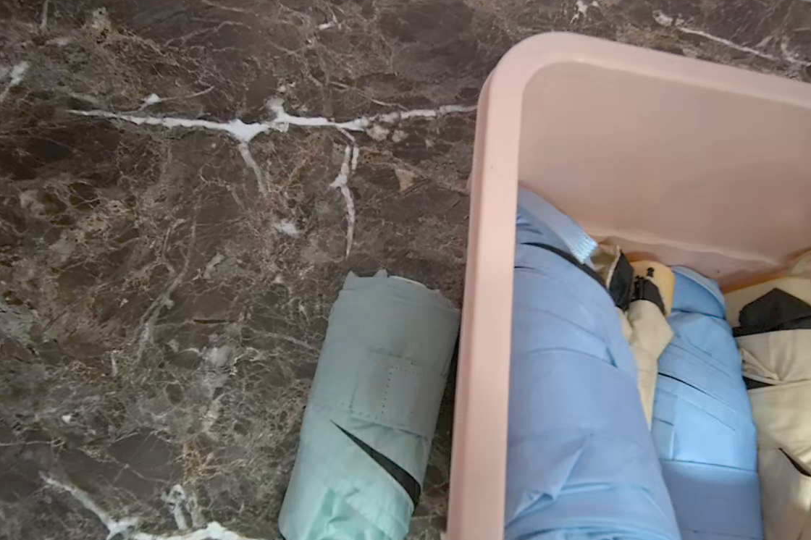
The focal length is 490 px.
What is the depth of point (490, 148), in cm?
15.7
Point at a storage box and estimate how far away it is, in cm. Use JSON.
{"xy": [477, 255], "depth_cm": 14.7}
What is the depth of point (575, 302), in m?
0.181
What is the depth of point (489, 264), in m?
0.146
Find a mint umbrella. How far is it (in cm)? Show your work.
Pixel: (366, 428)
Opposite edges: (300, 436), (425, 467)
Apparent size = √((425 − 300)² + (467 − 436)²) = 129 px
Real size ≈ 6.3 cm
Distance from the camera = focal length × real size / apparent size = 490 × 6.3 / 129 = 23.9 cm
